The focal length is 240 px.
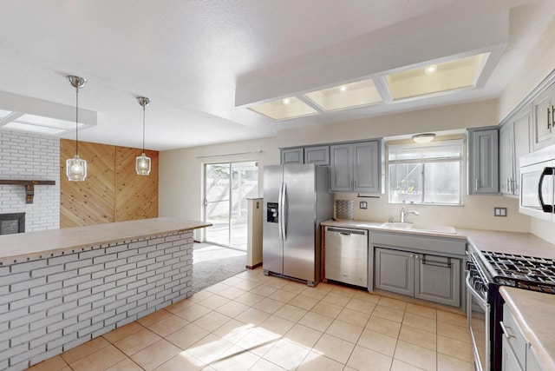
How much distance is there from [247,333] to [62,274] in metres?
1.79

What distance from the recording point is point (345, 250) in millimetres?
3406

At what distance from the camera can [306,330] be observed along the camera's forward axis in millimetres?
2436

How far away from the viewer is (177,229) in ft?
9.02

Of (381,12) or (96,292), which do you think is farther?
(96,292)

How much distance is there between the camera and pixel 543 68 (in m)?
1.62

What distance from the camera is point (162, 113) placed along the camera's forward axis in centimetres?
348

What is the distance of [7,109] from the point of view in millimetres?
2760

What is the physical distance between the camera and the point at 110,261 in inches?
97.0

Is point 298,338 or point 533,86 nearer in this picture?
point 533,86

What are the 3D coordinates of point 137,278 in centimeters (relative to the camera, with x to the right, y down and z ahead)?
(-159, 105, 269)

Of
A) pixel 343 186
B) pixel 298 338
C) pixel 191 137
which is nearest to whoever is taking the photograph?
pixel 298 338

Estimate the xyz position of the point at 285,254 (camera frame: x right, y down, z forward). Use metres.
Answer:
(0.13, 1.09, 3.76)

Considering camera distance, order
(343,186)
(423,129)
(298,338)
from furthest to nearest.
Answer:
(343,186) > (423,129) > (298,338)

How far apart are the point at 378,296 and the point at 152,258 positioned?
2934 mm

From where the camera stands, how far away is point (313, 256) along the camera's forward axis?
3.51 m

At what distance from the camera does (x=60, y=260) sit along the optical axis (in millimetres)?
2129

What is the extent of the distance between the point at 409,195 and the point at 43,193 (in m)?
6.71

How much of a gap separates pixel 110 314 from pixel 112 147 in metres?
4.88

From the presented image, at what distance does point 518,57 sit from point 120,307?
14.2 feet

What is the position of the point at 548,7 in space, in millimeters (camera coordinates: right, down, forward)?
(1564, -1026, 1367)

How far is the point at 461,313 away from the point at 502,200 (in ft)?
4.73
